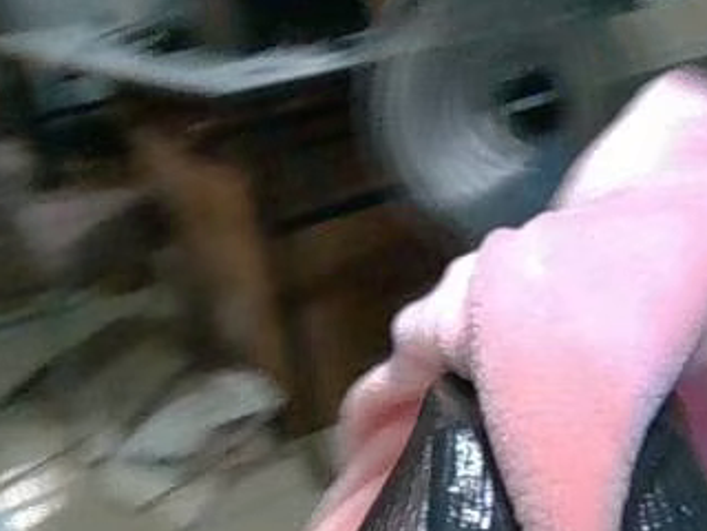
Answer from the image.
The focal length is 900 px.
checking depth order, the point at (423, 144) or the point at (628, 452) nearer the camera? point at (628, 452)
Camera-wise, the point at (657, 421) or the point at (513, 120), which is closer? point at (657, 421)
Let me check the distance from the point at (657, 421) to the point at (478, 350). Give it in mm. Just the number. 16
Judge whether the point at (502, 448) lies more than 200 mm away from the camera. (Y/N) N
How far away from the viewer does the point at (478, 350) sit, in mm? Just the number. 76
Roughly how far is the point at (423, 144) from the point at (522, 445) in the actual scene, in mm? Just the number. 1081
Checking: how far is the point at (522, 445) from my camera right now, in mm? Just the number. 68
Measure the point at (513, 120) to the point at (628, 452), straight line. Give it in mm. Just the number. 1108
